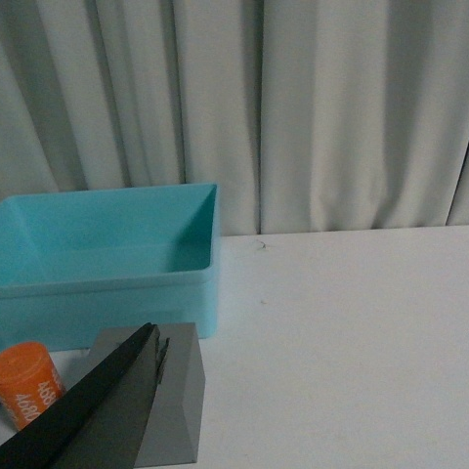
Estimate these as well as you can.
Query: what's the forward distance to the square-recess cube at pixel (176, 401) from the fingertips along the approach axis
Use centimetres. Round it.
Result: 11 centimetres
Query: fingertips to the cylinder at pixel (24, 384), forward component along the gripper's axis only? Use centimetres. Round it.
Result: 13 centimetres
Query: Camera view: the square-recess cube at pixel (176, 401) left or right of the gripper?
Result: left
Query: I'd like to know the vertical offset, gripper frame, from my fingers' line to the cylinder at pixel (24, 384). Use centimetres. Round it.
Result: down: 19 centimetres
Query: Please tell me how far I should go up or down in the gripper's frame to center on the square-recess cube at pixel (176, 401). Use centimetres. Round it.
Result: down: 18 centimetres
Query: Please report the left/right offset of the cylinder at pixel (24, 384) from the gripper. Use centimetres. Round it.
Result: left: 21 centimetres
